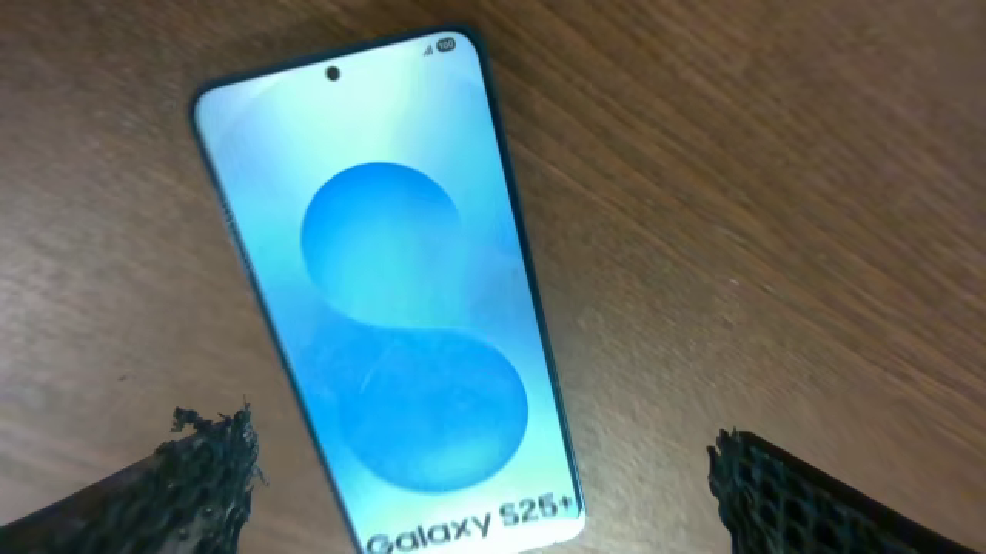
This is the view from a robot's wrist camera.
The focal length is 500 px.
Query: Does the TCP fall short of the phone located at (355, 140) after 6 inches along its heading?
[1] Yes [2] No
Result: [2]
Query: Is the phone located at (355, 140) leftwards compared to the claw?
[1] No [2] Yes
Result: [2]
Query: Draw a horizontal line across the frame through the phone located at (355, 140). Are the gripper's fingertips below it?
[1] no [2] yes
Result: [2]
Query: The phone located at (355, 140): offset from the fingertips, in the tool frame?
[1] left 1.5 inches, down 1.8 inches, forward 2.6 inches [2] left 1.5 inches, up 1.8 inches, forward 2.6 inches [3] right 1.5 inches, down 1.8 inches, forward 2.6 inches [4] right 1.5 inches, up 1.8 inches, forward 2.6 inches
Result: [2]
